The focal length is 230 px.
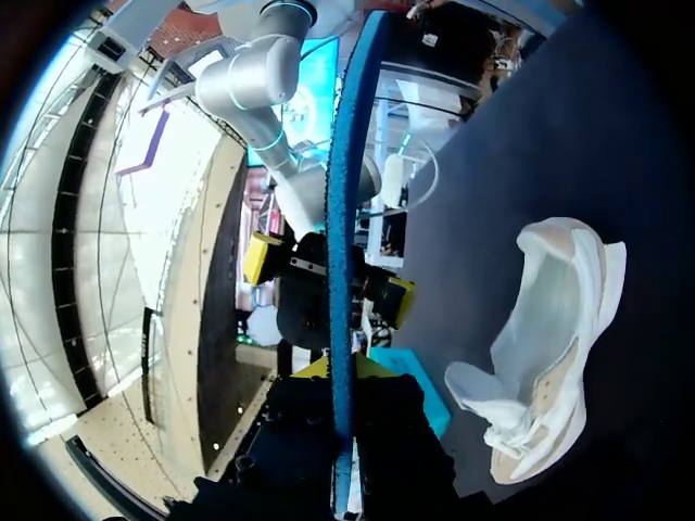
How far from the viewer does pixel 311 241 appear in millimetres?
204

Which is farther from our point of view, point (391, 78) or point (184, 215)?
point (184, 215)

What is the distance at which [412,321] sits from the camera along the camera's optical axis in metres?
0.768

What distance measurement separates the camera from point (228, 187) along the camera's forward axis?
5.112 meters

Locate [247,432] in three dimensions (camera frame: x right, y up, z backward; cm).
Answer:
(-285.8, -484.0, -492.3)

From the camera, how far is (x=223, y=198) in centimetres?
501.9

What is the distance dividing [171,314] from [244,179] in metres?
4.089

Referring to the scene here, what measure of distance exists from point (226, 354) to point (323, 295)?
6715mm

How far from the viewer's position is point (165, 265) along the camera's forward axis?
4.201 metres

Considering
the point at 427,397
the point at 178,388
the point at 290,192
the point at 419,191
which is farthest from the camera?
the point at 178,388

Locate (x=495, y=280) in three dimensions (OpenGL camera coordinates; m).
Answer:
(0.253, -0.025, -0.328)

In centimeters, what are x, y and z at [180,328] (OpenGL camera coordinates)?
(-391.6, -148.5, -429.9)

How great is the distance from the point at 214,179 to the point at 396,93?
4.894 meters

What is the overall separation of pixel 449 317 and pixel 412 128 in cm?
208.1

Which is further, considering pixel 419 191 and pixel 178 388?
pixel 178 388

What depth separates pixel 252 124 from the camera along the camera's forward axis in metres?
0.350

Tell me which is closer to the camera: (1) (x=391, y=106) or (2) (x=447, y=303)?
(2) (x=447, y=303)

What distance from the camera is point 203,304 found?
4.667 m

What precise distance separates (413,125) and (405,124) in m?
0.825

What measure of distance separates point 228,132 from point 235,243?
3.092 metres

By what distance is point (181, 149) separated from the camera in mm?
3510

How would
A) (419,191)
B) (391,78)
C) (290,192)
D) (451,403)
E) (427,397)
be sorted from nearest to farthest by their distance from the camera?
1. (290,192)
2. (451,403)
3. (427,397)
4. (419,191)
5. (391,78)

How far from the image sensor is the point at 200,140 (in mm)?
3984
